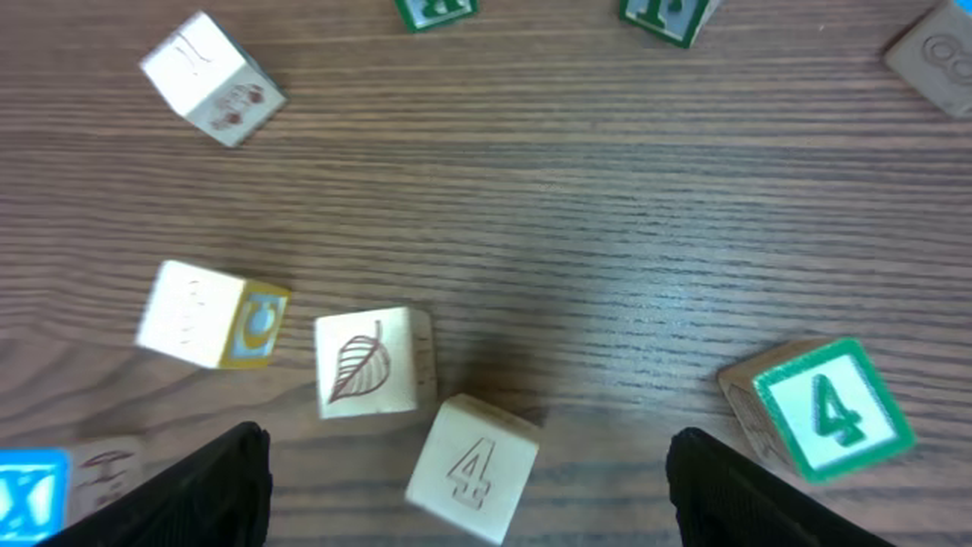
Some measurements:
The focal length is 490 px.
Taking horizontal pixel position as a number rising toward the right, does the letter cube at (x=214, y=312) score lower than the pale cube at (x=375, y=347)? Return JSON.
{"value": "yes"}
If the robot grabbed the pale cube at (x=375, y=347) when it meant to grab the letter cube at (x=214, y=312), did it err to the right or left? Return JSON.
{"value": "right"}
